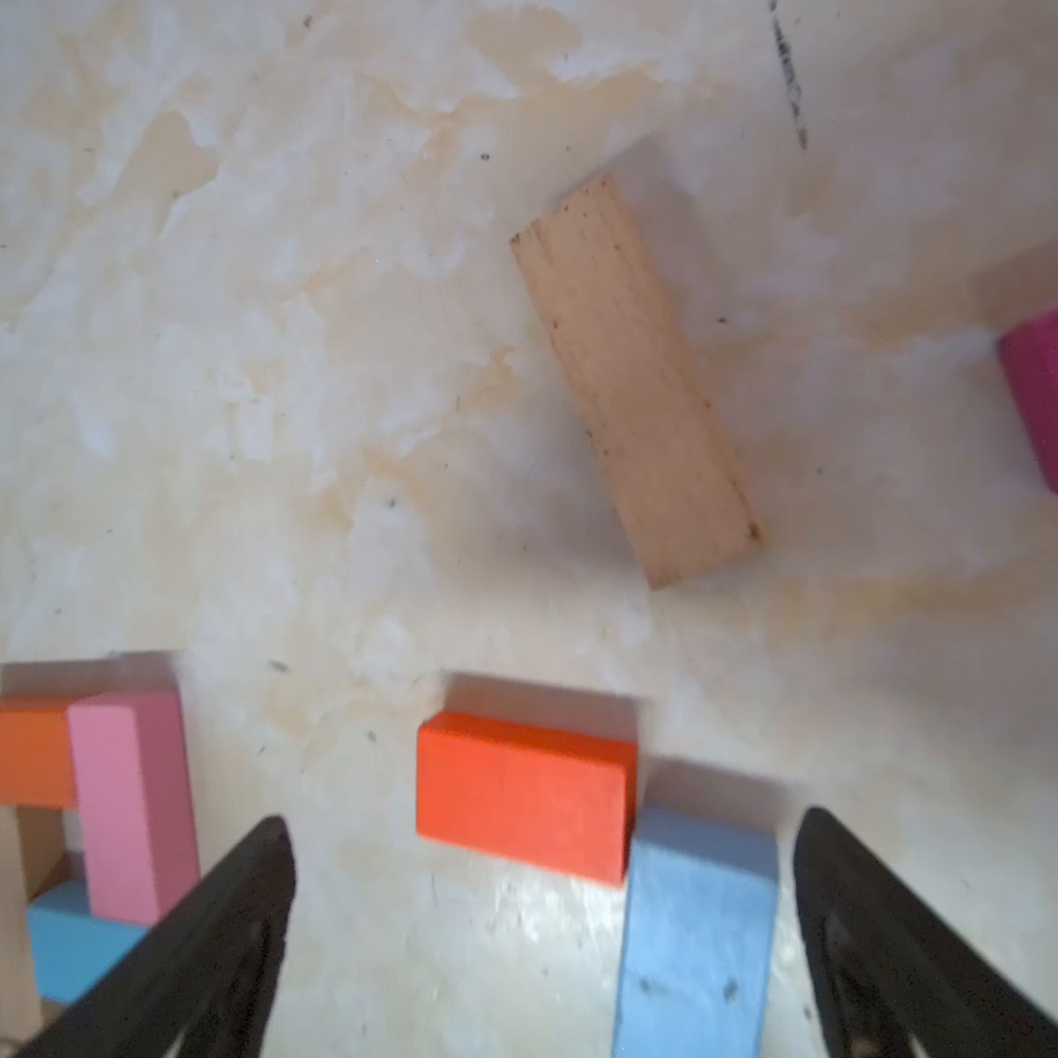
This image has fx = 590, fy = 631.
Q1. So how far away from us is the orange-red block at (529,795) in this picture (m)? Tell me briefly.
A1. Looks like 0.130 metres.

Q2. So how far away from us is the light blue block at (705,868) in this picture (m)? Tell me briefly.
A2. Looks like 0.116 metres.

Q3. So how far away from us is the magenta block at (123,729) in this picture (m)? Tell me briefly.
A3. Looks like 0.169 metres.

